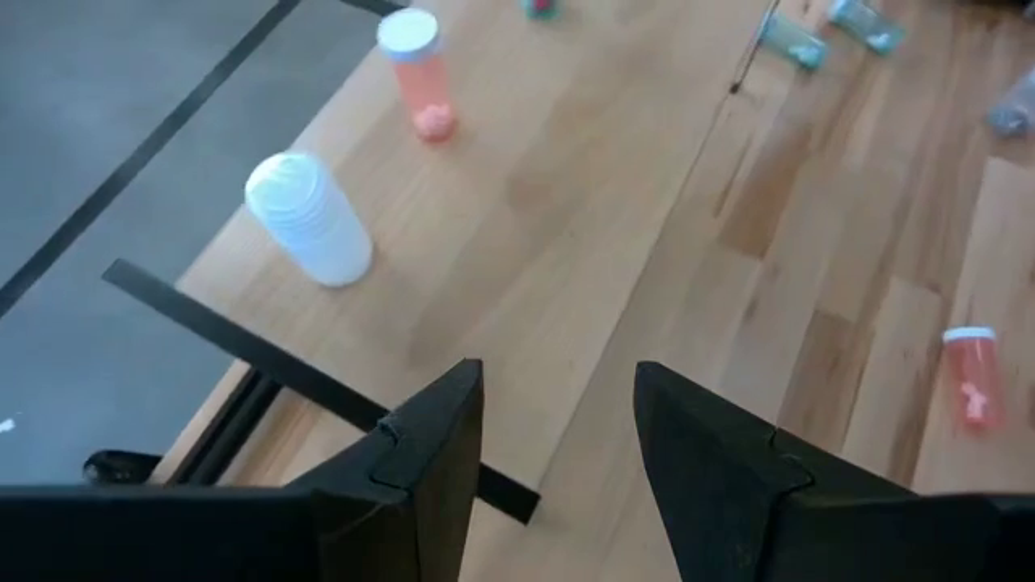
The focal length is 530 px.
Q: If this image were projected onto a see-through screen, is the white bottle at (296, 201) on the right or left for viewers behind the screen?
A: right
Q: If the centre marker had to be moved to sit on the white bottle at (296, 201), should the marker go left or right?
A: left
